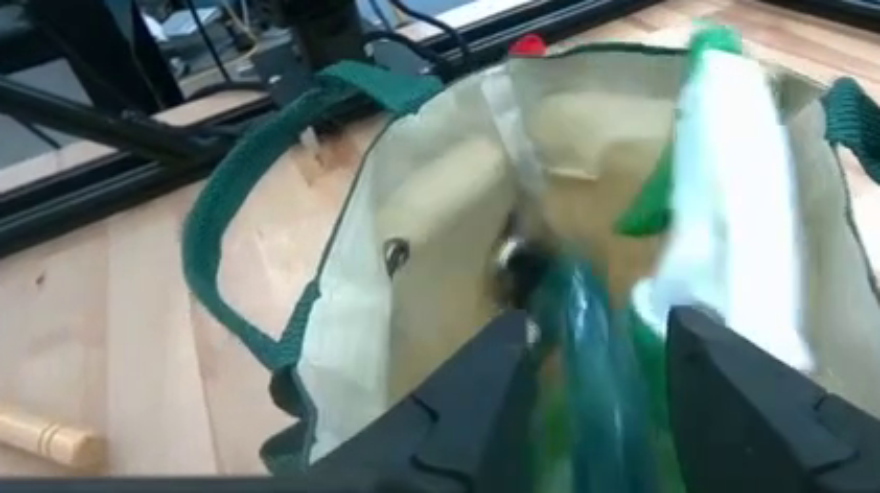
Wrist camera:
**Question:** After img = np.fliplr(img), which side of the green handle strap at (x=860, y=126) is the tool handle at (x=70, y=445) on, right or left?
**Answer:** right

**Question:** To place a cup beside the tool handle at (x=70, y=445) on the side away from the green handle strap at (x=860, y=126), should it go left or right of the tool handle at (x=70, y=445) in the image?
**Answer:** left

